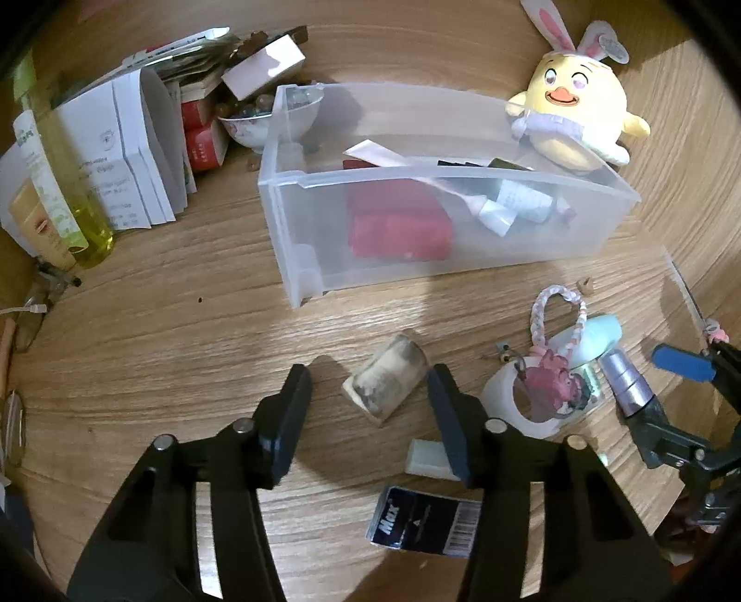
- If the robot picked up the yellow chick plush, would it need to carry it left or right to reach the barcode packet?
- Left
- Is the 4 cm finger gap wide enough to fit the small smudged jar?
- Yes
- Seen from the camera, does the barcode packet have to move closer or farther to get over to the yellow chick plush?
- Farther
